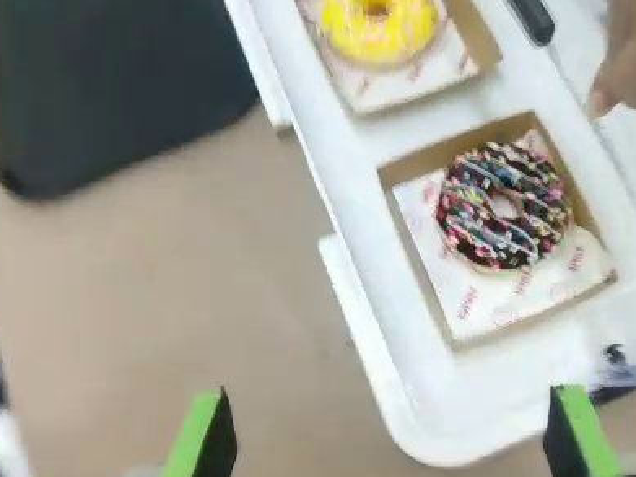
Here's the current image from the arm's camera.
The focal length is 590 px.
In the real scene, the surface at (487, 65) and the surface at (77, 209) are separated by 14 inches, point to point.
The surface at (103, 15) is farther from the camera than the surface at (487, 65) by 5 inches.
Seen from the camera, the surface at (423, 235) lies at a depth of 16 inches.
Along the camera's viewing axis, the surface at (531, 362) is 14 inches out.
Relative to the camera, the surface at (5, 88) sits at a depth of 21 inches.
